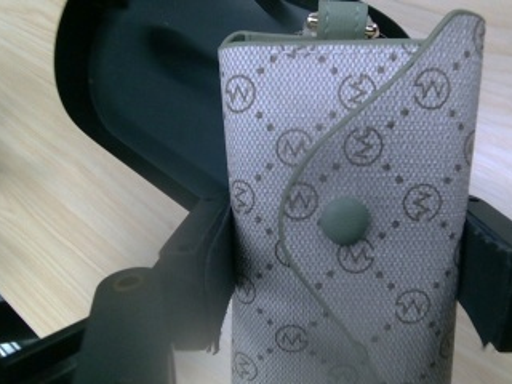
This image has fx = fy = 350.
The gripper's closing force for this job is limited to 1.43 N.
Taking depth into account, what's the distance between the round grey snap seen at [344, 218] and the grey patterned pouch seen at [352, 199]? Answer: 0.4 cm or so.
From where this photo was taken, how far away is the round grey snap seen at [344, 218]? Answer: 7.2 cm or so.
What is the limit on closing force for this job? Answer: The closing force is limited to 1.43 N.
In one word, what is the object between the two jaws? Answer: Pouch
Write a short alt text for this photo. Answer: A grey patterned pouch sits between black gripper jaws above a pale wood-grain surface.
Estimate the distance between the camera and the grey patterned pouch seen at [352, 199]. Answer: Roughly 7.2 cm from the viewpoint.
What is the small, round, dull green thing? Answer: It is a snap button.
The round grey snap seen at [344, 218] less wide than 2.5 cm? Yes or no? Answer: Yes
